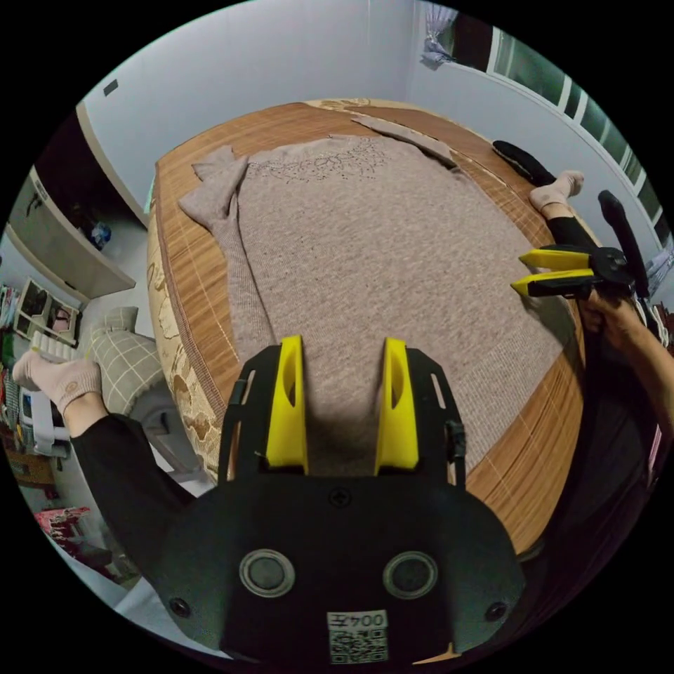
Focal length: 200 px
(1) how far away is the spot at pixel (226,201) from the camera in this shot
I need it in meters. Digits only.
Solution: 0.277
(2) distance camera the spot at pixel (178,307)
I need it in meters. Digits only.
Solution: 0.229
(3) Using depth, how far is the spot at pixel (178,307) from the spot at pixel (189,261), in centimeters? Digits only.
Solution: 8.5
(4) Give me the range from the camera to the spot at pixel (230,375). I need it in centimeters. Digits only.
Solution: 20.3
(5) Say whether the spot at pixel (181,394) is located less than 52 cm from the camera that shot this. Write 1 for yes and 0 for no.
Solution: 1
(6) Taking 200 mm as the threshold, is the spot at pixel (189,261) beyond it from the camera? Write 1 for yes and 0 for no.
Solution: 1
